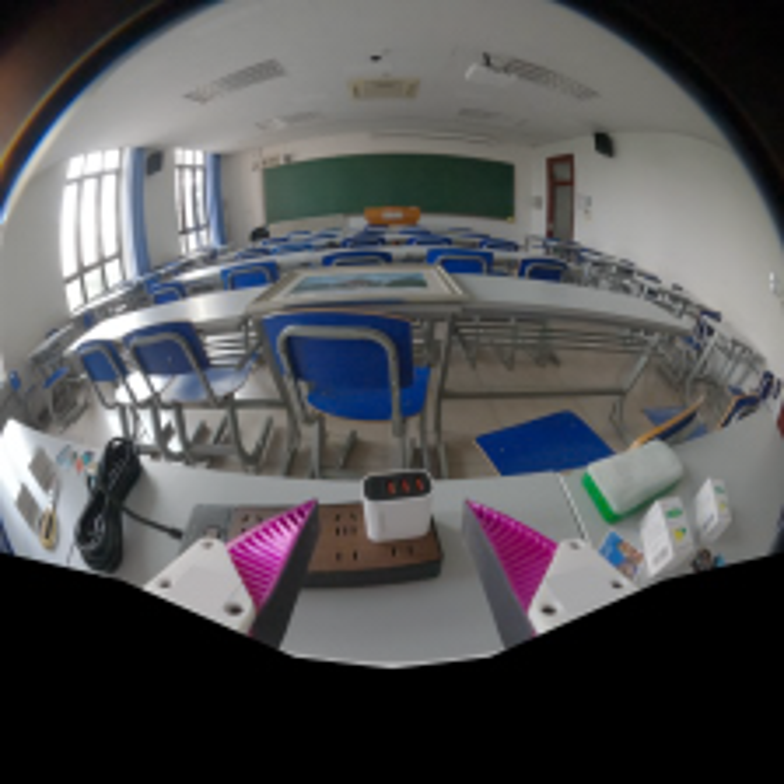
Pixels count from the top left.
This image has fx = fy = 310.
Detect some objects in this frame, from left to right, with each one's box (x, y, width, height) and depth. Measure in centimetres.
blue chair: [122, 322, 151, 150], 80.5 cm
blue chair: [150, 280, 39, 24], 146.3 cm
blue chair: [220, 262, 60, 28], 159.6 cm
brown power strip: [228, 504, 216, 84], 20.8 cm
framed picture: [248, 266, 218, 46], 95.2 cm
blue chair: [259, 308, 171, 168], 72.9 cm
green chalkboard: [262, 154, 252, 70], 525.8 cm
blue chair: [322, 248, 70, 18], 151.7 cm
blue chair: [476, 399, 228, 77], 80.3 cm
brown door: [546, 154, 28, 88], 427.0 cm

